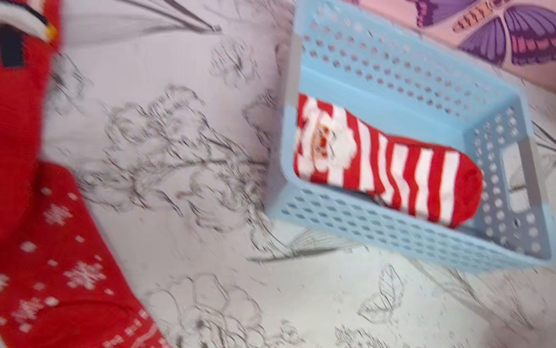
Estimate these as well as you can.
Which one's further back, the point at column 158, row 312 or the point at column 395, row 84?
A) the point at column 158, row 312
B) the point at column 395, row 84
B
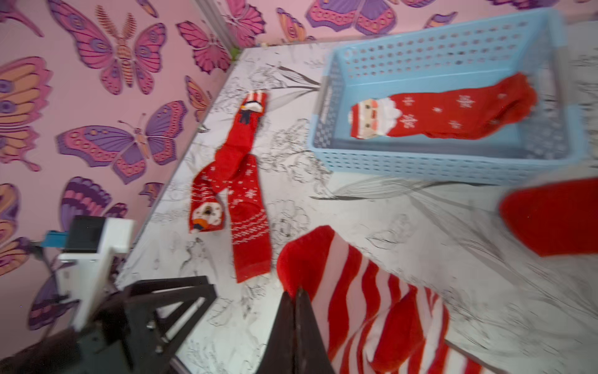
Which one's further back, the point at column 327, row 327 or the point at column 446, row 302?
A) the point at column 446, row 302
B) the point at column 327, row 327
A
